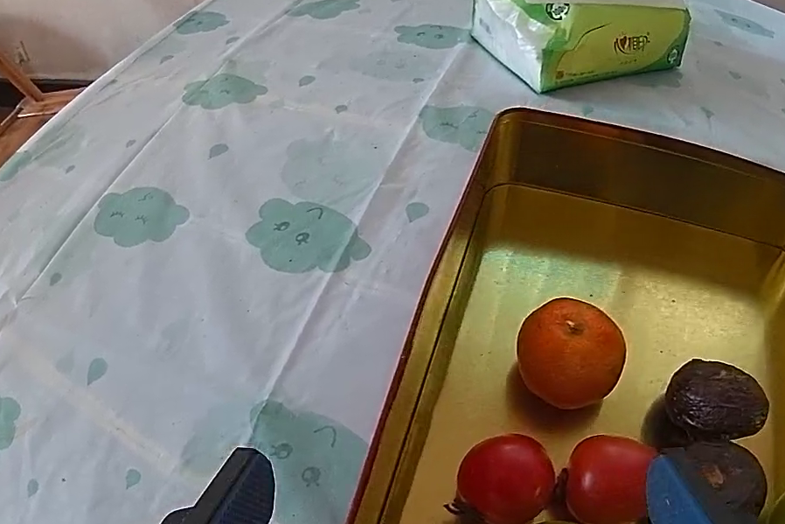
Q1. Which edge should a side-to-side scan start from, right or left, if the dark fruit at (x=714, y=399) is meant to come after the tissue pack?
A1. left

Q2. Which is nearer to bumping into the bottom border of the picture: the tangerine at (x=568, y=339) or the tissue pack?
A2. the tangerine

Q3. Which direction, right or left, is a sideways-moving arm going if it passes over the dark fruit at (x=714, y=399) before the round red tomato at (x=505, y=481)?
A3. left

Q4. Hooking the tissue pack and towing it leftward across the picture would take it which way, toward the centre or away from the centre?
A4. toward the centre

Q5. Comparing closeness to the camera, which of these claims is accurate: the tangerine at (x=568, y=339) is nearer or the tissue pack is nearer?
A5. the tangerine is nearer

